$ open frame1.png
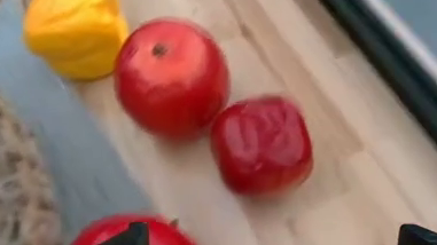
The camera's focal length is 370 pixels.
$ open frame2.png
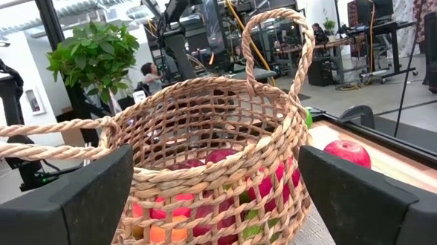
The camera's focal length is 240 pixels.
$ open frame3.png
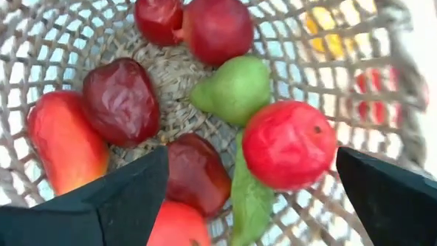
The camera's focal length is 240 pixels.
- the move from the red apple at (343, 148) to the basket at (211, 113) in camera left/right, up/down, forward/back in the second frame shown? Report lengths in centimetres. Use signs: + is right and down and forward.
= (-21.9, -5.9, +7.4)
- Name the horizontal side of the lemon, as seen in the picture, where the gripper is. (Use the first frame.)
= right
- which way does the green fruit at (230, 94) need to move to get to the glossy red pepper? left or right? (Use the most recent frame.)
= left
